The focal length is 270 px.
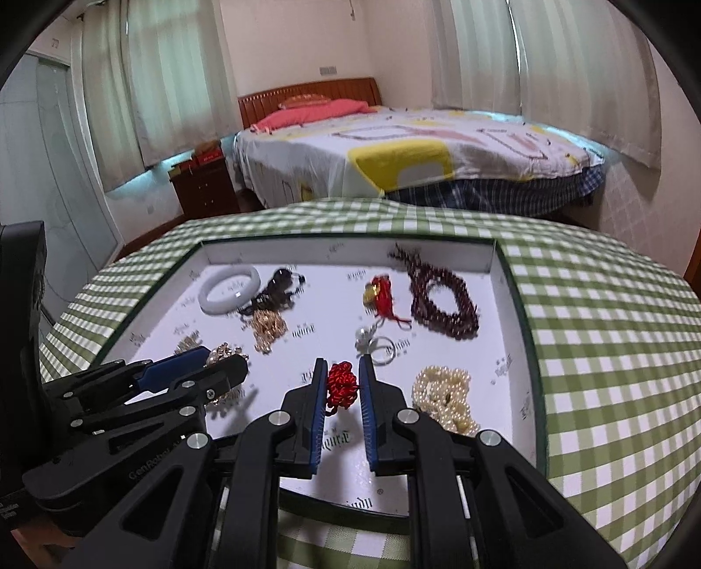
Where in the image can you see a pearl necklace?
(447,394)

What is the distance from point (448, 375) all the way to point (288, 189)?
756mm

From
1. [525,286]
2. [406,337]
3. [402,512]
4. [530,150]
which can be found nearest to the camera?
[402,512]

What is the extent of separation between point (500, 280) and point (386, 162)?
323mm

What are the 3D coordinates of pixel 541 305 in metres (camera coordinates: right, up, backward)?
(0.173, -0.004, -0.185)

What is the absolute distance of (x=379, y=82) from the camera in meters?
2.02

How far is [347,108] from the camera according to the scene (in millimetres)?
1682

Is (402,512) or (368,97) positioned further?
(368,97)

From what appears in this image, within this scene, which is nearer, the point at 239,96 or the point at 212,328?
the point at 212,328

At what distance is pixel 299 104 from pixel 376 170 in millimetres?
1864

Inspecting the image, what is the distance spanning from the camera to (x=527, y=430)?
4.01 inches

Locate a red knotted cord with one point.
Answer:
(342, 385)

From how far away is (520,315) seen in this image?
145 millimetres

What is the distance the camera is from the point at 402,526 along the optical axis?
0.311 feet

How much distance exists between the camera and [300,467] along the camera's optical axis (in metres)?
0.06

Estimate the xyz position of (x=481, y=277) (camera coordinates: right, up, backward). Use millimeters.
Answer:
(126, 21, -220)

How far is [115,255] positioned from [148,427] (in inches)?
99.84

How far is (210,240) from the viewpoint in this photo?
295mm

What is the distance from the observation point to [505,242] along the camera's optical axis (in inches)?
9.90
